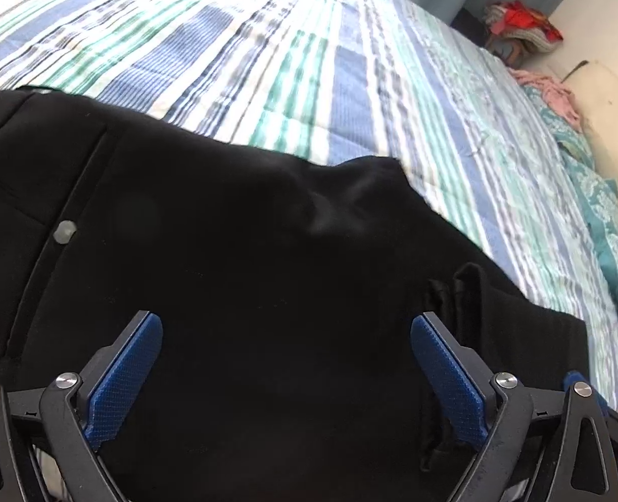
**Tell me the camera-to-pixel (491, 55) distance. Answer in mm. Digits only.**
1234

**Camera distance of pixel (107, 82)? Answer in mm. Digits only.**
204

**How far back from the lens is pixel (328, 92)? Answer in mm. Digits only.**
321

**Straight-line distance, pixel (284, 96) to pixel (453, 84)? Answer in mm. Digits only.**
547

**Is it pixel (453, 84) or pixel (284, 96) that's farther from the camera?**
pixel (453, 84)

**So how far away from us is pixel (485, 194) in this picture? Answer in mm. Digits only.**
382

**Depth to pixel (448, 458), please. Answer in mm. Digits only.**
156

